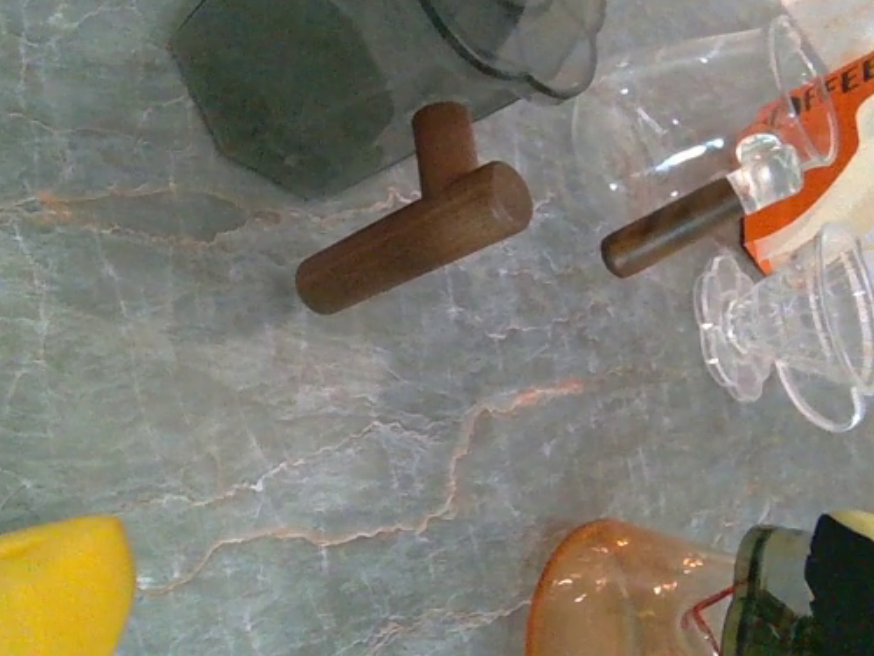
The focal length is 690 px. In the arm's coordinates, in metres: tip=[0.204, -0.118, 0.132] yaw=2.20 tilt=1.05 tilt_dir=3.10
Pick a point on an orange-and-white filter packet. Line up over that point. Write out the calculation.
Orange-and-white filter packet: pixel (829, 111)
Spot straight below the gripper: (117, 530)
Error right in the picture ≈ 0.293 m
Error up in the picture ≈ 0.201 m
Picture right, in the arm's axes = (cos(yaw), sin(yaw)) = (cos(2.20), sin(2.20)) = (-0.589, 0.808)
Picture up, in the arm's axes = (-sin(yaw), cos(yaw)) = (-0.808, -0.589)
Move = error right × picture right + error up × picture up = 0.293 × (-0.589, 0.808) + 0.201 × (-0.808, -0.589) = (-0.335, 0.118) m
New position = tip + move = (0.204, -0.118) + (-0.335, 0.118) = (-0.131, 0.000) m
Length of the move = √((-0.335)² + 0.118²) = 0.355 m
Lined up before moving (within 0.02 m)? 0.355 ≥ 0.02, so no
